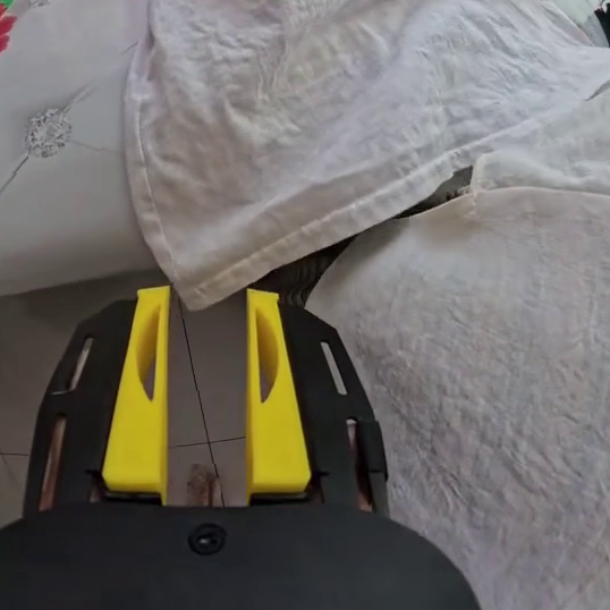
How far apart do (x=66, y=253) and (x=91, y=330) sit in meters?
0.146

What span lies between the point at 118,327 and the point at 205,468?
1.254 m

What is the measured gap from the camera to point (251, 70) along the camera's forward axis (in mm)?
171

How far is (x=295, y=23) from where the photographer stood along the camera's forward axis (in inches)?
7.19

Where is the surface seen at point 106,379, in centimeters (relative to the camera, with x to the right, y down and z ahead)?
(-5.1, 2.0, 7.0)

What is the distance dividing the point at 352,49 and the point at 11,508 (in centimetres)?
195.1

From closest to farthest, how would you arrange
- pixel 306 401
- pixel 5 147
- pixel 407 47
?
pixel 306 401 < pixel 5 147 < pixel 407 47

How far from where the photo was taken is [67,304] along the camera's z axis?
38.03 inches

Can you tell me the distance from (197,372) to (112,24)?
1067mm

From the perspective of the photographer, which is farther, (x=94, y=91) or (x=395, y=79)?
(x=395, y=79)

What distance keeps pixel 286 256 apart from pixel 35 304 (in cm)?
125.0

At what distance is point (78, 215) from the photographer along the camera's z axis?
0.167 m

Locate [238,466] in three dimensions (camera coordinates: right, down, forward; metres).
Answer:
(-0.231, 0.642, 1.157)

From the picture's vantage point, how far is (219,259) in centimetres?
19.1

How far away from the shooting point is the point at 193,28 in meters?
0.158

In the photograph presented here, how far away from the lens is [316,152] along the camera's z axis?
187 millimetres

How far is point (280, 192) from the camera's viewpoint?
186mm

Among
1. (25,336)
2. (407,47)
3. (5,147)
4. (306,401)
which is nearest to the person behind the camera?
(306,401)

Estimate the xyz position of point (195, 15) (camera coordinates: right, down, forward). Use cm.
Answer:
(-6.1, -20.5, 15.9)

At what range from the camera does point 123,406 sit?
0.066 meters

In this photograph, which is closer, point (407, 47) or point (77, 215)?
point (77, 215)

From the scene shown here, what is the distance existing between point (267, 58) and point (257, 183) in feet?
0.302

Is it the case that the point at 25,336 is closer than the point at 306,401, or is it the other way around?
the point at 306,401
